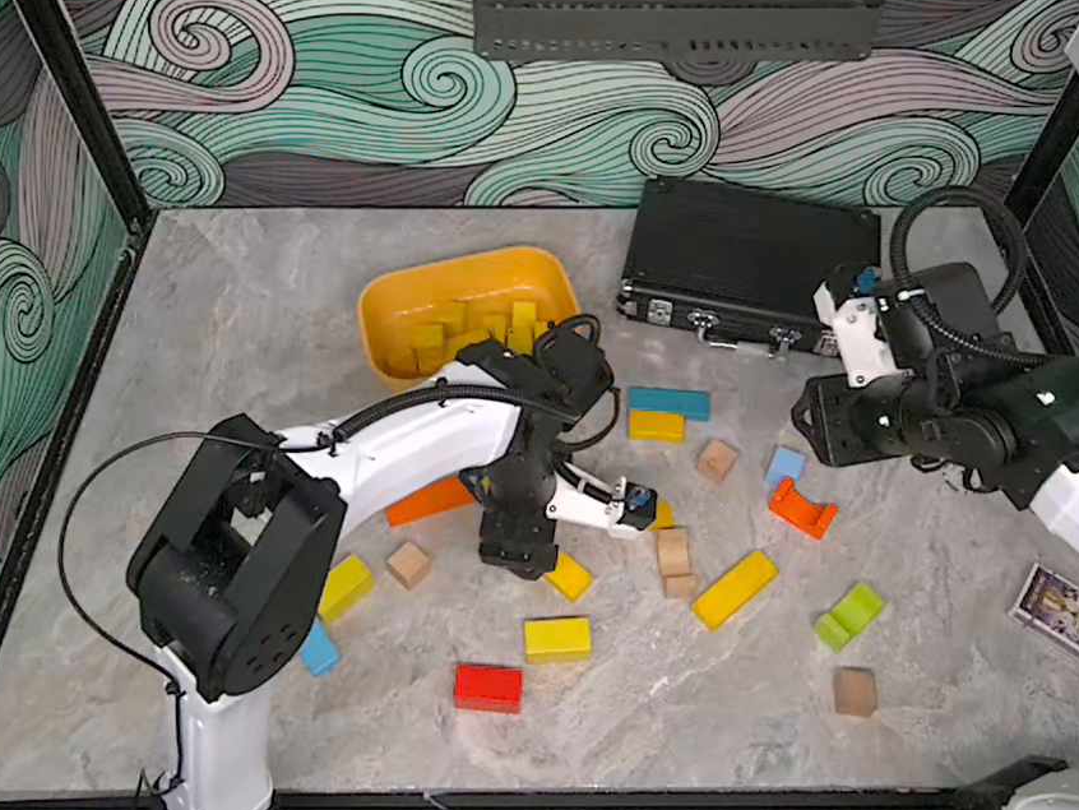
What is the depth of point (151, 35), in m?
1.074
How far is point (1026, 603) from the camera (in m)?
0.879
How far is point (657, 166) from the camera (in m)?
1.225
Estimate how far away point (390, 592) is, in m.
0.903
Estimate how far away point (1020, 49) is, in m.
1.093
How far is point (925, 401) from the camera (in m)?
0.605
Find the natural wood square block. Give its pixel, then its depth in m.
(717, 459), 0.973 m
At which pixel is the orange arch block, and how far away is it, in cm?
(787, 501), 95.3 cm
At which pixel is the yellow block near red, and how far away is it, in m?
(563, 640), 0.846 m
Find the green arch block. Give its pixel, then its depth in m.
(860, 610), 0.868 m
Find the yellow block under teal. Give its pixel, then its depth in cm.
(644, 427), 101.7 cm
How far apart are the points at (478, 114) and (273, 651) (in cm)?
78.4
